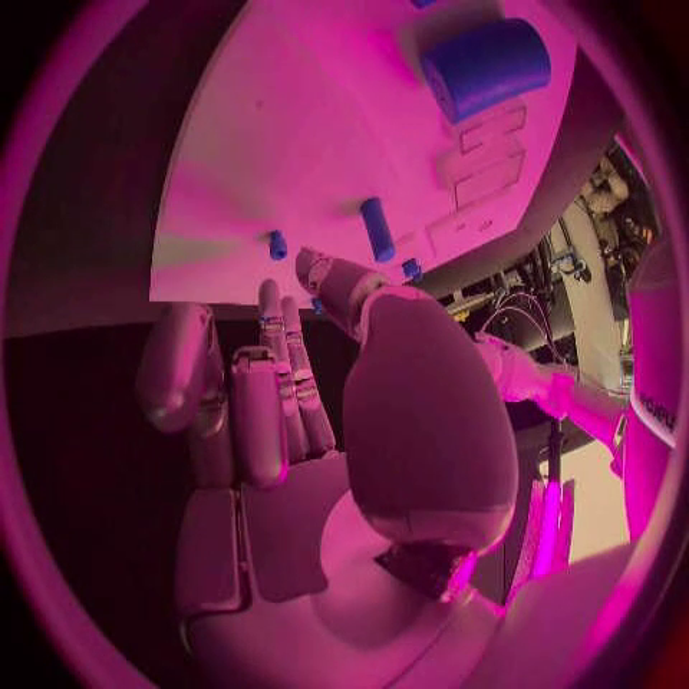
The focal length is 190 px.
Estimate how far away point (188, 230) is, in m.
0.095
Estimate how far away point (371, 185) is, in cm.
12.3
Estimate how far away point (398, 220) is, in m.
0.174
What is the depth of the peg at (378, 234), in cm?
12.3
